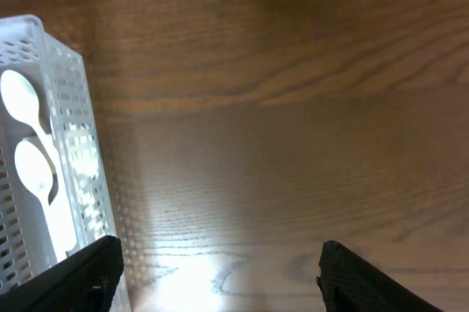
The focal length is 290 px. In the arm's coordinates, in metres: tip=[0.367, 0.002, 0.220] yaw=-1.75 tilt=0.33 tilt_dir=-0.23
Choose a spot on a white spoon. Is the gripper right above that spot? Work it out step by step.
White spoon: at (31, 165)
Where the gripper would land: (216, 166)
Gap right in the image ≈ -0.203 m
Gap up in the image ≈ 0.002 m
Image right, in the arm's axes = (cos(yaw), sin(yaw)) = (cos(-1.75), sin(-1.75)) = (-0.178, -0.984)
Image up, in the arm's axes = (-sin(yaw), cos(yaw)) = (0.984, -0.178)
Move = gap right × image right + gap up × image up = -0.203 × (-0.178, -0.984) + 0.002 × (0.984, -0.178) = (0.038, 0.199) m
Goal = tip + move = (0.367, 0.002) + (0.038, 0.199) = (0.405, 0.201) m
Distance to move = √(0.038² + 0.199²) = 0.203 m
Lined up (within 0.02 m)? 0.203 ≥ 0.02, so no
